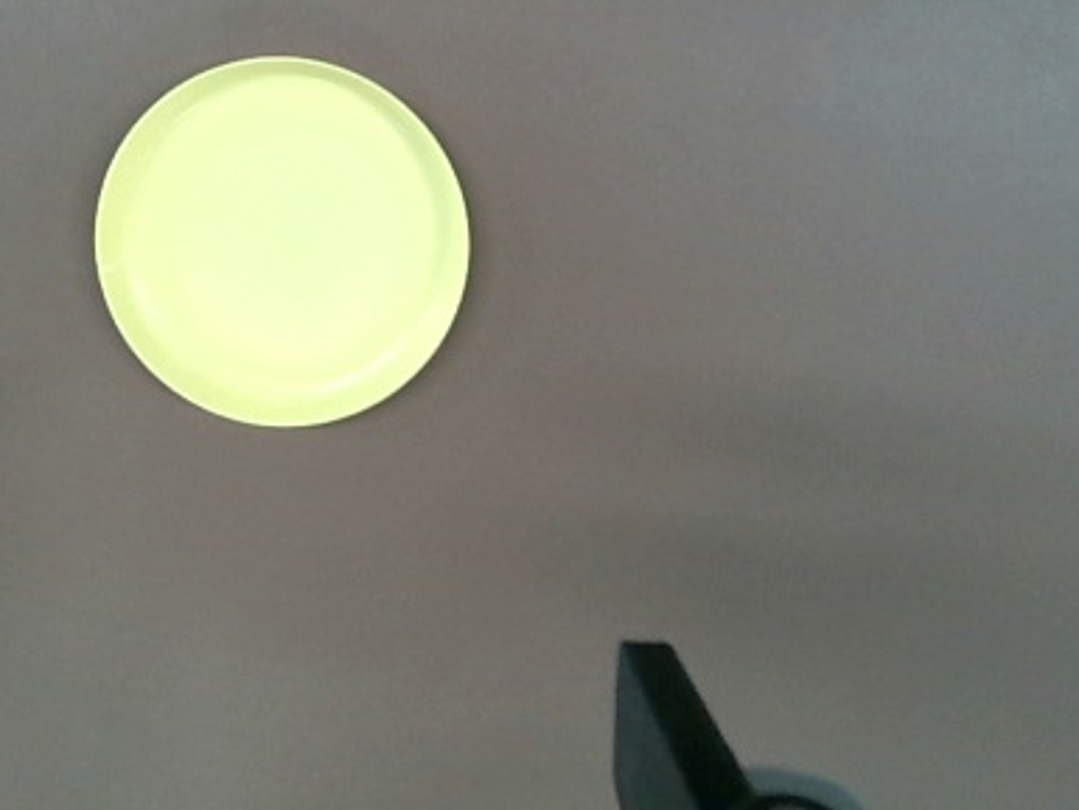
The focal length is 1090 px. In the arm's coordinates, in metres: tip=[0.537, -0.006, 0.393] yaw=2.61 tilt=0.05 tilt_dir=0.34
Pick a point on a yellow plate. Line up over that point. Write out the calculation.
Yellow plate: at (281, 242)
Where the gripper would land: (377, 271)
Gap right in the image ≈ -0.048 m
Gap up in the image ≈ 0.015 m
Image right, in the arm's axes = (cos(yaw), sin(yaw)) = (cos(2.61), sin(2.61)) = (-0.862, 0.507)
Image up, in the arm's axes = (-sin(yaw), cos(yaw)) = (-0.507, -0.862)
Move = gap right × image right + gap up × image up = -0.048 × (-0.862, 0.507) + 0.015 × (-0.507, -0.862) = (0.034, -0.037) m
Target = tip + move = (0.537, -0.006) + (0.034, -0.037) = (0.571, -0.043) m
Length of the move = √(0.034² + (-0.037)²) = 0.050 m
Lined up to begin with (within 0.02 m)? 0.050 ≥ 0.02, so no
